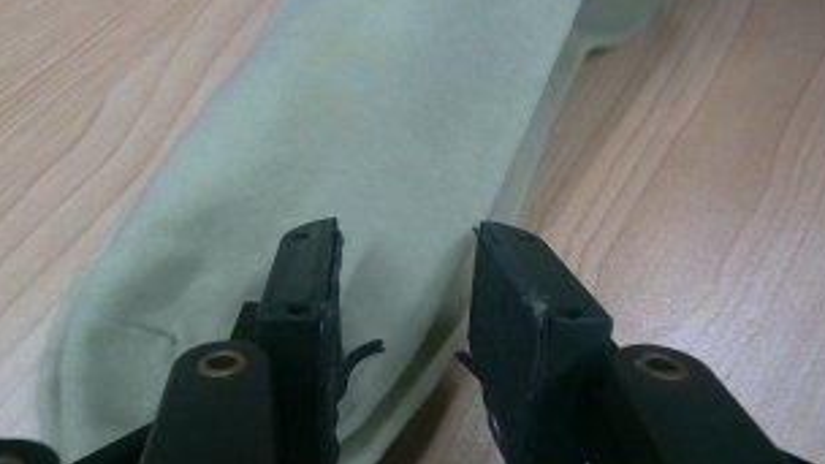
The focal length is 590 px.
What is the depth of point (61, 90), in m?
0.149
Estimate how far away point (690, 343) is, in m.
0.120
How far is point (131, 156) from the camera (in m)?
0.141
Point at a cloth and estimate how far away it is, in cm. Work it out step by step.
Position in the image: (367, 126)
Edge pixels: (205, 111), (462, 273)
Size in pixels = √((462 - 205)² + (273 - 111)²) = 304 px
True size ≈ 6.0 cm
Distance from the camera = focal length · true size / size in pixels = 590 · 6.0 / 304 = 11.6 cm
